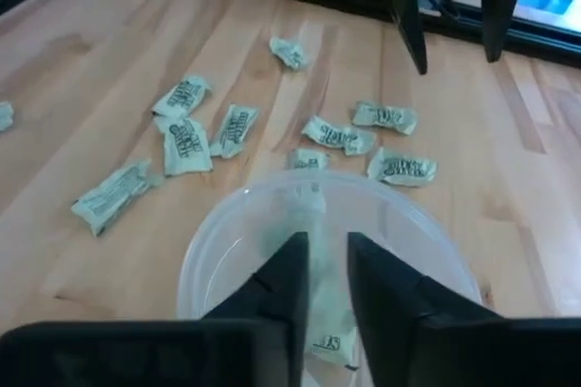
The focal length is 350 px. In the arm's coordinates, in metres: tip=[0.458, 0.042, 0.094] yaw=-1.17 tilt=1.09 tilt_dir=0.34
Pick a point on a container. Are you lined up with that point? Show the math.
Container: at (251, 224)
Spot straight below the gripper: (299, 353)
Gap right in the picture ≈ -0.028 m
Gap up in the picture ≈ 0.024 m
Picture right, in the arm's axes = (cos(yaw), sin(yaw)) = (cos(-1.17), sin(-1.17)) = (0.390, -0.921)
Picture up, in the arm's axes = (-sin(yaw), cos(yaw)) = (0.921, 0.390)
Move = gap right × picture right + gap up × picture up = -0.028 × (0.390, -0.921) + 0.024 × (0.921, 0.390) = (0.011, 0.035) m
New position = tip + move = (0.458, 0.042) + (0.011, 0.035) = (0.469, 0.077) m
Length of the move = √(0.011² + 0.035²) = 0.037 m
Lined up (within 0.02 m)? 0.037 ≥ 0.02, so no
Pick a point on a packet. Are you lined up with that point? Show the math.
Packet: at (104, 202)
Spot straight below the gripper: (299, 353)
Gap right in the picture ≈ -0.121 m
Gap up in the picture ≈ 0.075 m
Picture right, in the arm's axes = (cos(yaw), sin(yaw)) = (cos(-1.17), sin(-1.17)) = (0.390, -0.921)
Picture up, in the arm's axes = (-sin(yaw), cos(yaw)) = (0.921, 0.390)
Move = gap right × picture right + gap up × picture up = -0.121 × (0.390, -0.921) + 0.075 × (0.921, 0.390) = (0.022, 0.141) m
New position = tip + move = (0.458, 0.042) + (0.022, 0.141) = (0.480, 0.183) m
Length of the move = √(0.022² + 0.141²) = 0.143 m
Lined up (within 0.02 m)? 0.143 ≥ 0.02, so no
